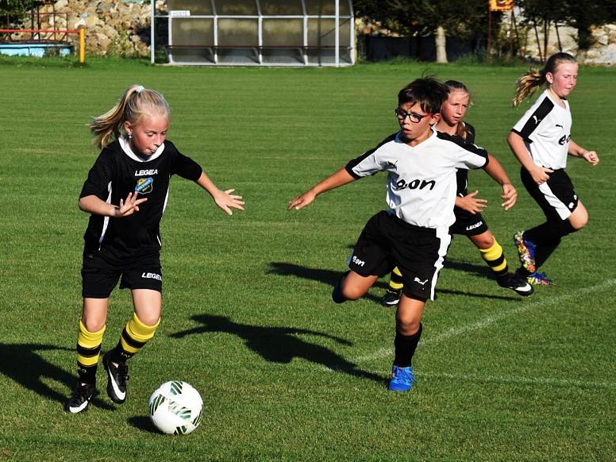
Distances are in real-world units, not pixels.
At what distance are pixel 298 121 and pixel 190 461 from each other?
3713 cm

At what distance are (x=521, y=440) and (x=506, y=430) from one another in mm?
295

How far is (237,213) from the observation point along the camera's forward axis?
25814 millimetres

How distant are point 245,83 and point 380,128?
82.8ft

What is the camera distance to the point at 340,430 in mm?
11633

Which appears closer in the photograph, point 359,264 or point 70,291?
point 359,264

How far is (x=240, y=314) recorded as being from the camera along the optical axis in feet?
55.0

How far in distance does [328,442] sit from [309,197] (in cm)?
246

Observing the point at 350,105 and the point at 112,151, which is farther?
the point at 350,105

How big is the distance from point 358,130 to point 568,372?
3067 cm

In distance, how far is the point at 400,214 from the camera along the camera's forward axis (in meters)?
13.3

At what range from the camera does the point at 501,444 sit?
11303 mm

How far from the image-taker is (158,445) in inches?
438

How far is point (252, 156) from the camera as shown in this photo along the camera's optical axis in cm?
3606

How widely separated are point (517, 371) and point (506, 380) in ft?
1.37

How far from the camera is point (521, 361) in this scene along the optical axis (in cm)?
1445

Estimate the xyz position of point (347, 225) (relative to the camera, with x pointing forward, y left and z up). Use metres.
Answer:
(24.81, -0.47, 0.06)

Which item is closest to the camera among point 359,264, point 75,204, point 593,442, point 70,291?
point 593,442

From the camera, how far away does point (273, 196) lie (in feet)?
93.2

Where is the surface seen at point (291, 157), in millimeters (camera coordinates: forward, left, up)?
(36094, 282, 1274)

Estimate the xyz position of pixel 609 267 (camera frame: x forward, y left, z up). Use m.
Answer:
(20.75, -3.00, -0.37)

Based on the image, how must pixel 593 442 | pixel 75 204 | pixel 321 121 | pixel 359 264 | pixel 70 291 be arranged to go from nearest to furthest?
pixel 593 442 < pixel 359 264 < pixel 70 291 < pixel 75 204 < pixel 321 121

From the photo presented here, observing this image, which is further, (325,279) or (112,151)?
(325,279)
